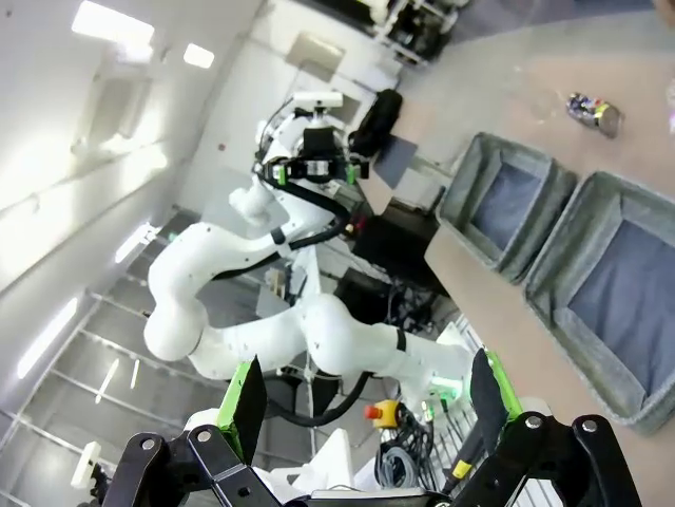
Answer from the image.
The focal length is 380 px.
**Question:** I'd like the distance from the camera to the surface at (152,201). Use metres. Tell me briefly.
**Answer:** 4.41 m.

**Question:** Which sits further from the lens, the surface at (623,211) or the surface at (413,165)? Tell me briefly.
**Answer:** The surface at (413,165) is further away.

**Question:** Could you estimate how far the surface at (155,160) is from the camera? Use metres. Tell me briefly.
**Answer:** Estimated at 3.85 m.

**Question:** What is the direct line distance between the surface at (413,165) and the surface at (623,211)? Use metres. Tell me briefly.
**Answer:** Estimated: 1.60 m.

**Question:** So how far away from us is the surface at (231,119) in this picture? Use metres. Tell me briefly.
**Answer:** Roughly 5.25 m from the viewpoint.

